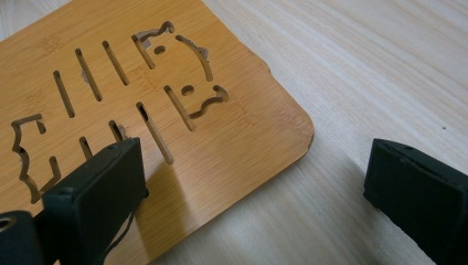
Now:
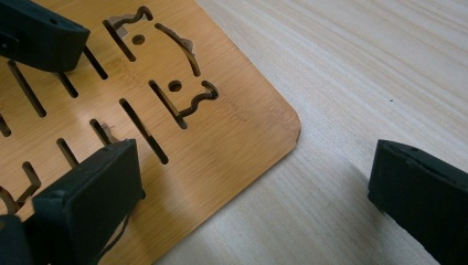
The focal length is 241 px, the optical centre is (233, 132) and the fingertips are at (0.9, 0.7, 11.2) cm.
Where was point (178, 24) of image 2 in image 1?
[196, 35]
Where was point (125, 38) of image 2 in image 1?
[148, 49]
